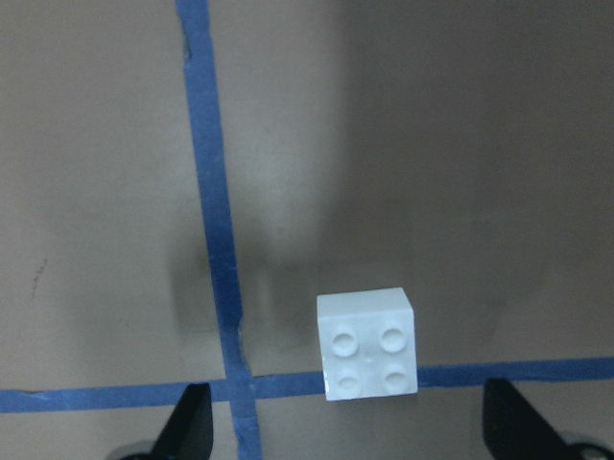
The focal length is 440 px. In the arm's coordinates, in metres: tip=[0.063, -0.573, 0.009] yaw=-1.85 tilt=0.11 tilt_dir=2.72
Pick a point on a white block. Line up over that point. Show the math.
White block: at (366, 328)
Going straight down, the gripper lands at: (344, 391)
Offset right in the picture ≈ 0.007 m
Offset up in the picture ≈ 0.027 m
Picture right, in the arm's axes = (cos(yaw), sin(yaw)) = (cos(-1.85), sin(-1.85)) = (-0.276, -0.961)
Picture up, in the arm's axes = (-sin(yaw), cos(yaw)) = (0.961, -0.276)
Move = offset right × picture right + offset up × picture up = 0.007 × (-0.276, -0.961) + 0.027 × (0.961, -0.276) = (0.024, -0.014) m
New position = tip + move = (0.063, -0.573) + (0.024, -0.014) = (0.087, -0.587) m
Distance to move = √(0.024² + (-0.014)²) = 0.028 m
Lined up to begin with (within 0.02 m)? 0.028 ≥ 0.02, so no
